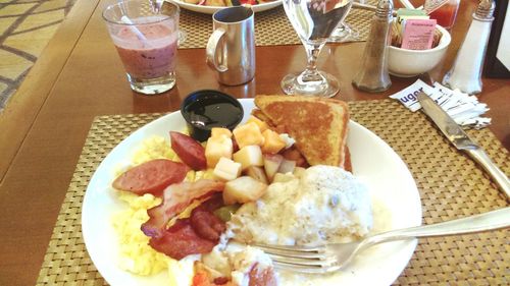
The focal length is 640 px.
Q: How long is it, the metal creamer pitcher, in centimetres?
A: 7.8
